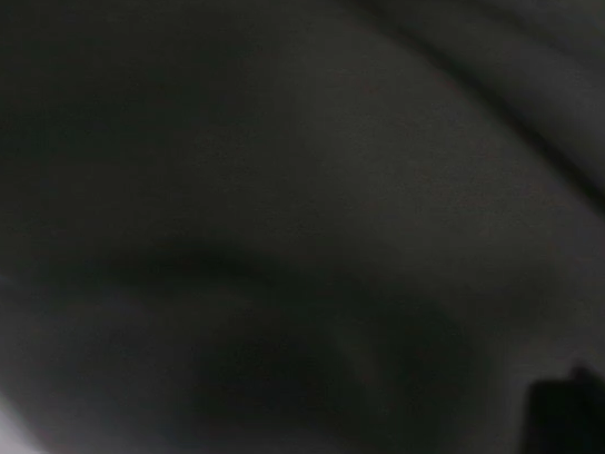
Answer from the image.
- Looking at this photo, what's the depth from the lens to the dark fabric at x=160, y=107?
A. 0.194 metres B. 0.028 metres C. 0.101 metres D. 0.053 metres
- A
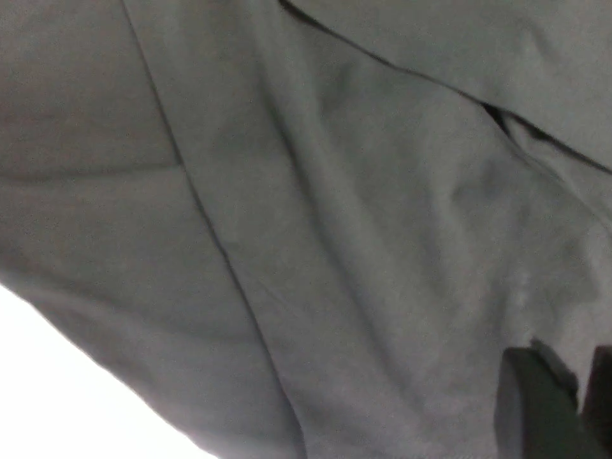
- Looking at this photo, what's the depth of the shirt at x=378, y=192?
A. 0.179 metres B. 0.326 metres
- B
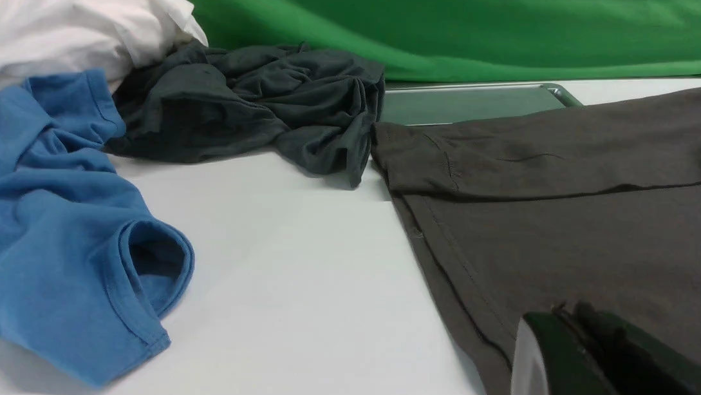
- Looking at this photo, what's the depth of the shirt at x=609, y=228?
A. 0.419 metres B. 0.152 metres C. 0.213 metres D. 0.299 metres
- A
